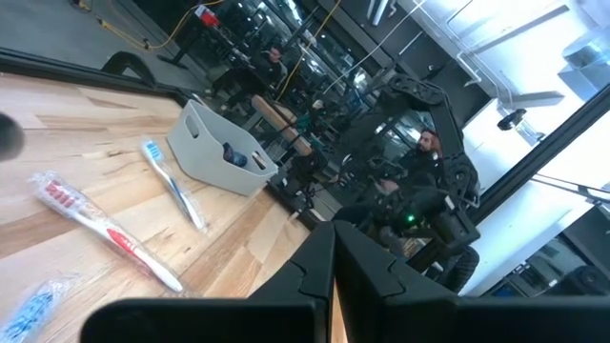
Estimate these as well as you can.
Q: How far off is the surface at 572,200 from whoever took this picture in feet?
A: Around 13 feet
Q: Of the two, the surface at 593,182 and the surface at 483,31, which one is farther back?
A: The surface at 483,31
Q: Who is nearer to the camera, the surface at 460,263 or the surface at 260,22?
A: The surface at 460,263
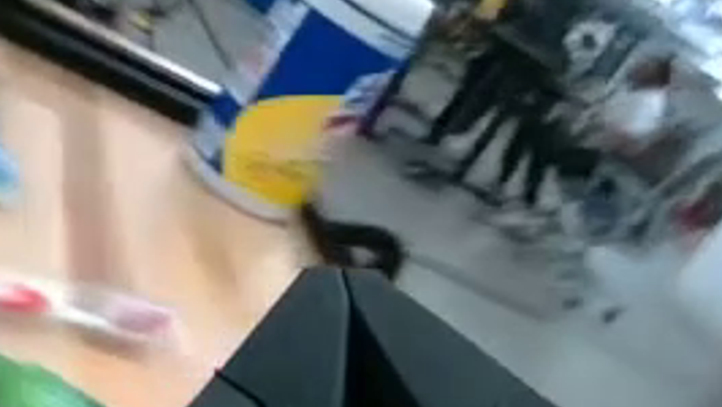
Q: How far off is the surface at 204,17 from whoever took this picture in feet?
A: Around 17 feet
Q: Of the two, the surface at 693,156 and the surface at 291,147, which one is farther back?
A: The surface at 693,156
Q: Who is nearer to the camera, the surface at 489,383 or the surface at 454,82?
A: The surface at 489,383
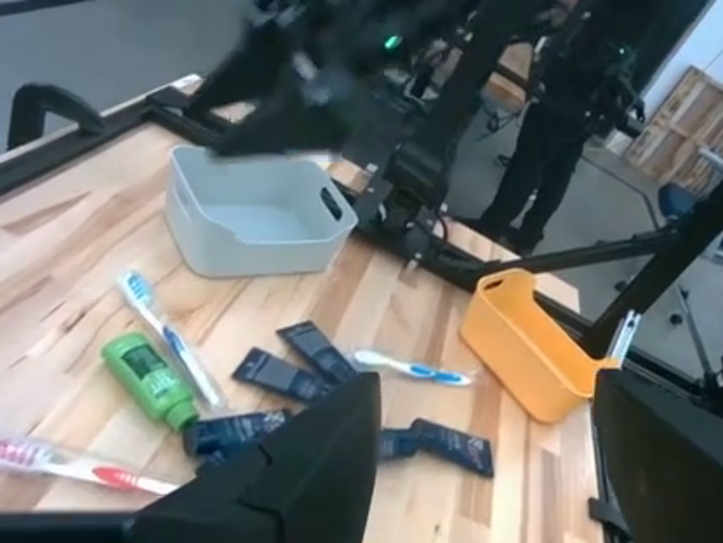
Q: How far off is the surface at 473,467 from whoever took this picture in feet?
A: Around 2 feet
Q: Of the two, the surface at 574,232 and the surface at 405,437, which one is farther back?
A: The surface at 574,232
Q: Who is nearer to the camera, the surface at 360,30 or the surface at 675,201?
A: The surface at 360,30
